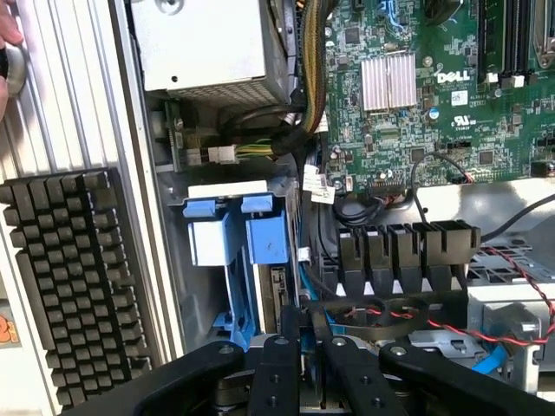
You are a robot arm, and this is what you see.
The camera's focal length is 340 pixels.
* **width across the small silver heatsink seen at x=390, y=74 (centimetres):** 4
* **the black keyboard seen at x=75, y=257 z distance from camera (centimetres):** 36
* **the small silver heatsink seen at x=390, y=74 camera distance (centimetres):** 29
* **viewer distance to the green motherboard seen at x=484, y=116 (centimetres):** 29
* **true distance the small silver heatsink seen at x=390, y=74 to the black keyboard seen at x=75, y=257 (centimetres):** 36
